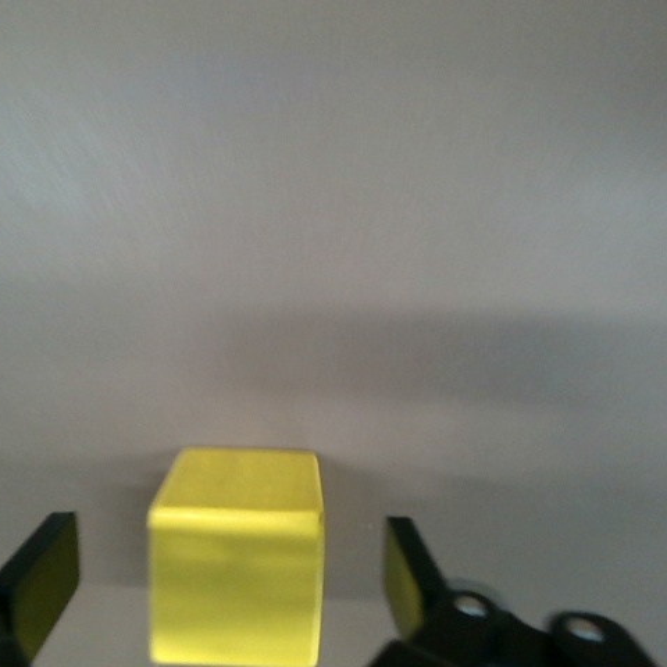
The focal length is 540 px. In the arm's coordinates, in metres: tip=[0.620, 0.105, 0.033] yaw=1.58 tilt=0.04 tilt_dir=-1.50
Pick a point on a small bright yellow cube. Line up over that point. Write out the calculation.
Small bright yellow cube: pixel (235, 517)
Spot straight below the gripper: (236, 531)
Gap right in the image: about 0.001 m
Gap up in the image: about 0.009 m
Image right, in the arm's axes = (cos(yaw), sin(yaw)) = (cos(1.58), sin(1.58)) = (-0.009, 1.000)
Image up, in the arm's axes = (-sin(yaw), cos(yaw)) = (-1.000, -0.009)
Move = gap right * image right + gap up * image up = 0.001 * (-0.009, 1.000) + 0.009 * (-1.000, -0.009) = (-0.009, 0.001) m
New position = tip + move = (0.620, 0.105) + (-0.009, 0.001) = (0.611, 0.106) m
Length of the move = sqrt((-0.009)^2 + 0.001^2) = 0.009 m
Lined up already (within 0.02 m)? 0.009 < 0.02, so yes
